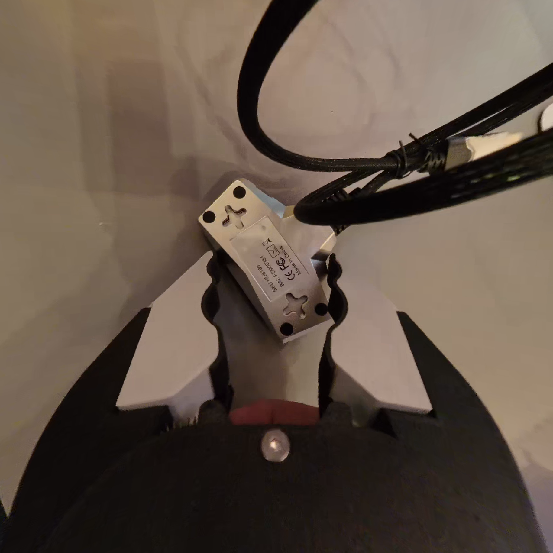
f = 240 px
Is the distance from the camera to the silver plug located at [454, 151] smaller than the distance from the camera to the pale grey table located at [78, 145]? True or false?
true
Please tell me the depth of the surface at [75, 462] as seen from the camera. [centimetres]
roughly 4.9 cm
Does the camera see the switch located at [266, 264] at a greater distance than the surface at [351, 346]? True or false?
true
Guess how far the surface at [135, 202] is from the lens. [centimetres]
roughly 14.7 cm
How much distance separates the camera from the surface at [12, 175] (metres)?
roughly 0.135 m
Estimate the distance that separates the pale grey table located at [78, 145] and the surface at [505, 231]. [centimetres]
roughly 31.7 cm
